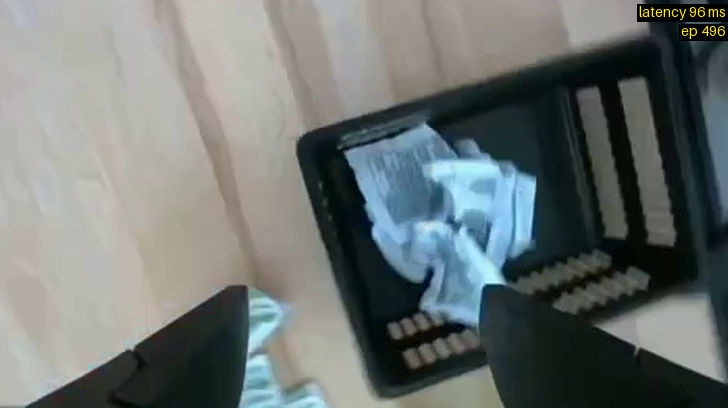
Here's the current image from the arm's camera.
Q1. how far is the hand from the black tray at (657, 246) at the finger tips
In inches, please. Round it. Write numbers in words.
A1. seven inches

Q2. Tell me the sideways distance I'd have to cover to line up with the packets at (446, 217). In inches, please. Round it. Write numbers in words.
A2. right: two inches

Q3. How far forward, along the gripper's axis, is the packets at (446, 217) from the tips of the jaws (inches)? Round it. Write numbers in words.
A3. five inches

